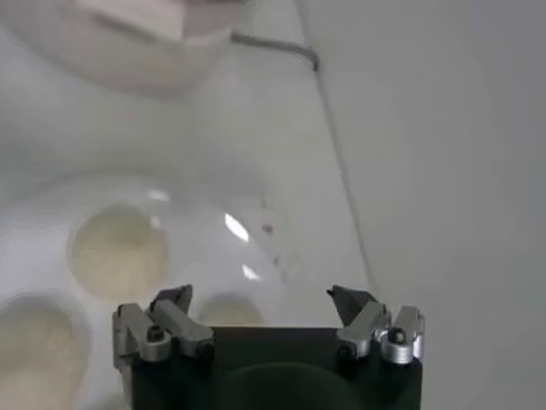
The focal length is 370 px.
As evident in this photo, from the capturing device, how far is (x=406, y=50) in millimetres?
455

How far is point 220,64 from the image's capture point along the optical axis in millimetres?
439

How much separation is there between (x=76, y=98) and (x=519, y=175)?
1.406ft

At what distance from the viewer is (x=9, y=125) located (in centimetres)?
30.3

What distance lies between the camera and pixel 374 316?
0.171 metres

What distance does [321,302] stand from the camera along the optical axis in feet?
1.382

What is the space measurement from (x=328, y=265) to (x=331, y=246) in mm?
24

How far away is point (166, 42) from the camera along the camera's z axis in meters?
0.408

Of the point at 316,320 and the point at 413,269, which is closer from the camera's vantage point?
the point at 316,320

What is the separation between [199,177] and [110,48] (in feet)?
0.546

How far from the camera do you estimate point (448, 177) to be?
0.417 meters

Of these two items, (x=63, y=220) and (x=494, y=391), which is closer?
(x=63, y=220)

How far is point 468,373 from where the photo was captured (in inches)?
15.59

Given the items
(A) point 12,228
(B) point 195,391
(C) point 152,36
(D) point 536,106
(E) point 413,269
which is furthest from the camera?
(E) point 413,269

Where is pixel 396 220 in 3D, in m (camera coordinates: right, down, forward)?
(0.157, 0.019, 0.477)

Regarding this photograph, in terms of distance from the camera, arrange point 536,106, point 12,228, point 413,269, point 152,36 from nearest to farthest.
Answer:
point 12,228
point 536,106
point 152,36
point 413,269

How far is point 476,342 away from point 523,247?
11.1 cm

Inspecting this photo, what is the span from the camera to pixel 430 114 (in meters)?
0.431

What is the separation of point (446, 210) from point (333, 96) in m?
0.217

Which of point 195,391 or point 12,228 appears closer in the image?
point 195,391

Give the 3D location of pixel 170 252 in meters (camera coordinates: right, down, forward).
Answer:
(-0.098, 0.045, 0.342)

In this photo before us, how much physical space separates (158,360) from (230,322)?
0.228 metres

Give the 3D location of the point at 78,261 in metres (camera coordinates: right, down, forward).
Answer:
(-0.167, 0.048, 0.299)
